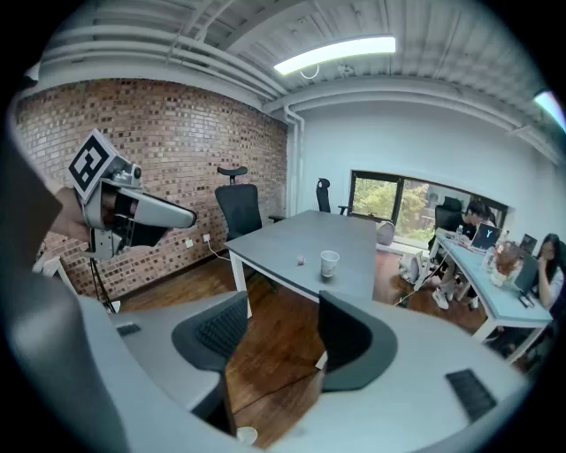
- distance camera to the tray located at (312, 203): Not in frame
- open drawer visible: False
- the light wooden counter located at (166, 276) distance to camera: Not in this picture
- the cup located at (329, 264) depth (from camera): 19 inches
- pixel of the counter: (292, 232)
